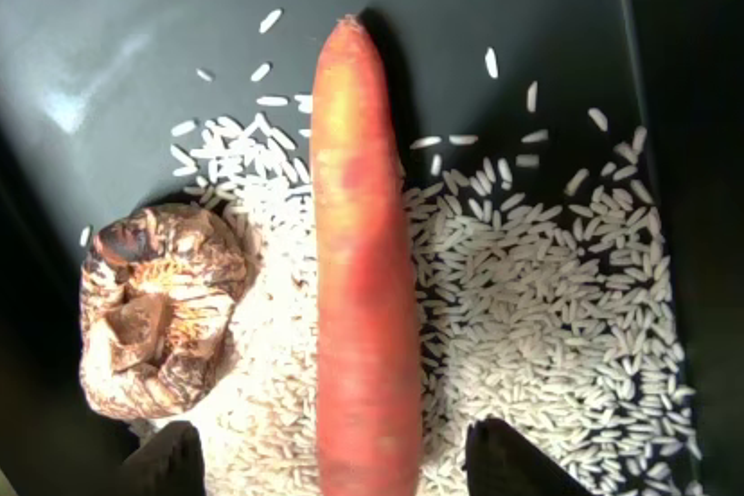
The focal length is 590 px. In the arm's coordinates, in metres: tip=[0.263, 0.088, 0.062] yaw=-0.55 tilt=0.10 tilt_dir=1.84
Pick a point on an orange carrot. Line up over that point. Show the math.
Orange carrot: at (365, 277)
Where the gripper would land: (346, 302)
Gap right in the image ≈ 0.005 m
Gap up in the image ≈ 0.007 m
Image right, in the arm's axes = (cos(yaw), sin(yaw)) = (cos(-0.55), sin(-0.55)) = (0.853, -0.523)
Image up, in the arm's axes = (-sin(yaw), cos(yaw)) = (0.523, 0.853)
Move = gap right · image right + gap up · image up = 0.005 · (0.853, -0.523) + 0.007 · (0.523, 0.853) = (0.008, 0.003) m
New position = tip + move = (0.263, 0.088) + (0.008, 0.003) = (0.271, 0.091) m
Length of the move = √(0.008² + 0.003²) = 0.009 m
Lined up before moving (within 0.02 m)? 0.009 < 0.02, so yes
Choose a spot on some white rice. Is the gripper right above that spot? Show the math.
White rice: at (531, 333)
Where the gripper would land: (346, 302)
Gap right in the image ≈ 0.051 m
Gap up in the image ≈ -0.017 m
Image right, in the arm's axes = (cos(yaw), sin(yaw)) = (cos(-0.55), sin(-0.55)) = (0.853, -0.523)
Image up, in the arm's axes = (-sin(yaw), cos(yaw)) = (0.523, 0.853)
Move = gap right · image right + gap up · image up = 0.051 · (0.853, -0.523) + (-0.017) · (0.523, 0.853) = (0.035, -0.041) m
New position = tip + move = (0.263, 0.088) + (0.035, -0.041) = (0.298, 0.047) m
Length of the move = √(0.035² + (-0.041)²) = 0.054 m
Lined up (within 0.02 m)? 0.054 ≥ 0.02, so no
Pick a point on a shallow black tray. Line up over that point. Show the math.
Shallow black tray: at (114, 27)
Where the gripper would land: (346, 302)
Gap right in the image ≈ -0.059 m
Gap up in the image ≈ 0.061 m
Image right, in the arm's axes = (cos(yaw), sin(yaw)) = (cos(-0.55), sin(-0.55)) = (0.853, -0.523)
Image up, in the arm's axes = (-sin(yaw), cos(yaw)) = (0.523, 0.853)
Move = gap right · image right + gap up · image up = -0.059 · (0.853, -0.523) + 0.061 · (0.523, 0.853) = (-0.018, 0.083) m
New position = tip + move = (0.263, 0.088) + (-0.018, 0.083) = (0.245, 0.171) m
Length of the move = √((-0.018)² + 0.083²) = 0.085 m
Lined up before moving (within 0.02 m)? 0.085 ≥ 0.02, so no
